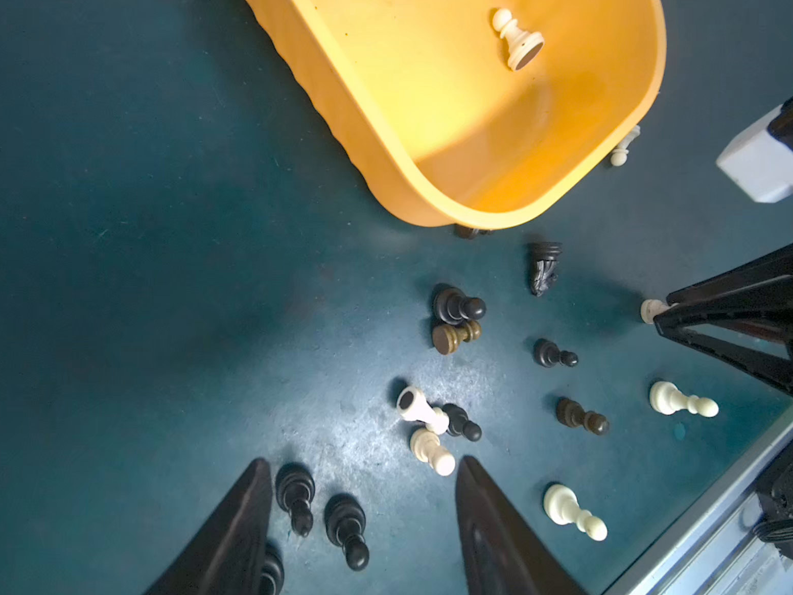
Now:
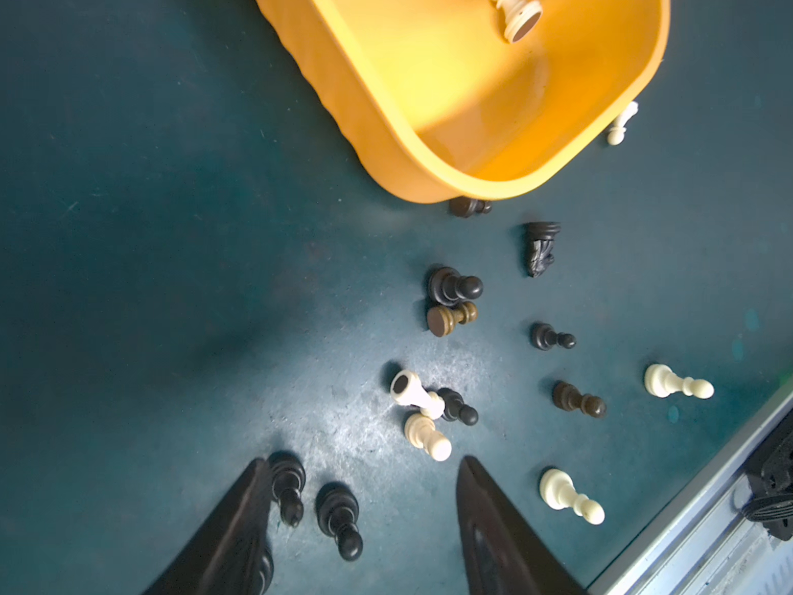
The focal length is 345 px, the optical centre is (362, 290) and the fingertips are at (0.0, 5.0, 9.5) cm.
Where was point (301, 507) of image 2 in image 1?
[310, 518]
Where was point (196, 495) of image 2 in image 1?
[212, 502]
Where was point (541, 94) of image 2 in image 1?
[544, 119]
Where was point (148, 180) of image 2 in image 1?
[172, 208]
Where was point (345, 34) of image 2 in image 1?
[349, 73]
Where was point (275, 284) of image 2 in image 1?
[287, 304]
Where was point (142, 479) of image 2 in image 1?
[162, 488]
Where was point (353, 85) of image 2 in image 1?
[358, 119]
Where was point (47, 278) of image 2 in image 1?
[79, 299]
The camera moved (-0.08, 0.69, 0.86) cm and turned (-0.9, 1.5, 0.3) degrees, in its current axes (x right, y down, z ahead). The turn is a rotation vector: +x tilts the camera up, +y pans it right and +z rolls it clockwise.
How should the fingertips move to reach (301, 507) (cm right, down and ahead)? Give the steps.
In image 1: (310, 518)
Lens distortion: small
With the camera's turn undone = (310, 518) rotated by (0.9, -1.5, -0.3) degrees = (302, 512)
Shift in y = 512 - 507 = 5 px, too small to triangulate
Depth by eye ~ 13.9 cm
Right of the camera ~ -2.5 cm
Down from the camera ~ 8.2 cm
Offset = (right, down, depth) - fingertips = (-2.5, 8.2, 13.9) - (0.0, 5.0, 9.5) = (-2.5, 3.2, 4.4) cm
Would the fingertips close on that exact spot? no
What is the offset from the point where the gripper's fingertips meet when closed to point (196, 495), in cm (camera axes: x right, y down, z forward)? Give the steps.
In image 1: (212, 502)
Lens distortion: small
With the camera's turn undone = (212, 502) rotated by (0.9, -1.5, -0.3) degrees = (204, 498)
Shift in x = 204 - 196 = 8 px, too small to triangulate
Depth by eye ~ 15.4 cm
Right of the camera ~ -7.4 cm
Down from the camera ~ 8.6 cm
Offset = (right, down, depth) - fingertips = (-7.4, 8.6, 15.4) - (0.0, 5.0, 9.5) = (-7.4, 3.6, 5.9) cm
Would the fingertips close on that exact spot? no
